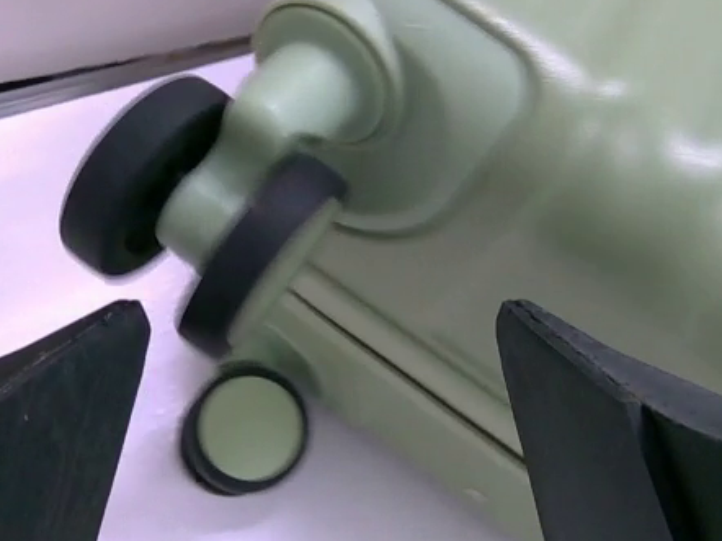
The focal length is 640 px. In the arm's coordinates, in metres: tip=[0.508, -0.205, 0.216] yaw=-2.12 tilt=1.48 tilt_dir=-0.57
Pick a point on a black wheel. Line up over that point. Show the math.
Black wheel: pixel (262, 254)
Where the gripper would land: (236, 481)
Offset right in the image ≈ -0.015 m (measured parallel to the ground, though from here the point appears right of the landing spot)
Offset up in the image ≈ 0.006 m
Image right, in the arm's axes = (cos(yaw), sin(yaw)) = (cos(-2.12), sin(-2.12)) = (-0.522, -0.853)
Image up, in the arm's axes = (-sin(yaw), cos(yaw)) = (0.853, -0.522)
Move = offset right × image right + offset up × image up = -0.015 × (-0.522, -0.853) + 0.006 × (0.853, -0.522) = (0.013, 0.010) m
Goal = tip + move = (0.508, -0.205) + (0.013, 0.010) = (0.521, -0.195) m
Distance to move = √(0.013² + 0.010²) = 0.016 m
Lined up to begin with (within 0.02 m)? 0.016 < 0.02, so yes
